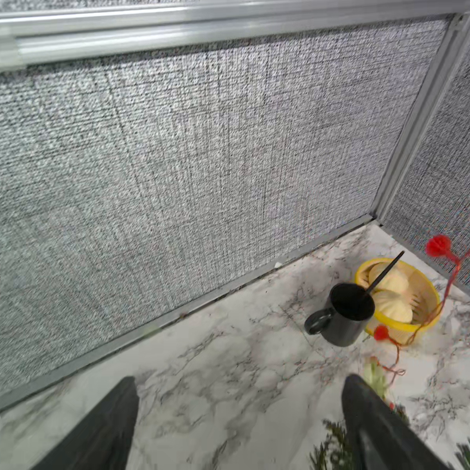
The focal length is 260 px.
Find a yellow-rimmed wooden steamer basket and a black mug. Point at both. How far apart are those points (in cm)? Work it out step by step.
Yellow-rimmed wooden steamer basket: pixel (420, 294), depth ≈ 55.6 cm
Black mug: pixel (340, 322), depth ≈ 46.6 cm
Gap in the image plane ≈ 20.9 cm
Depth gap = 55.6 − 46.6 = 9.0 cm
Total distance = √(gap in the image plane² + depth gap²) = √(20.9² + 9.0²) = 22.8 cm
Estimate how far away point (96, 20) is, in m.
0.254
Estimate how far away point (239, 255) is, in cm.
61.5
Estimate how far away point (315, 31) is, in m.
0.389
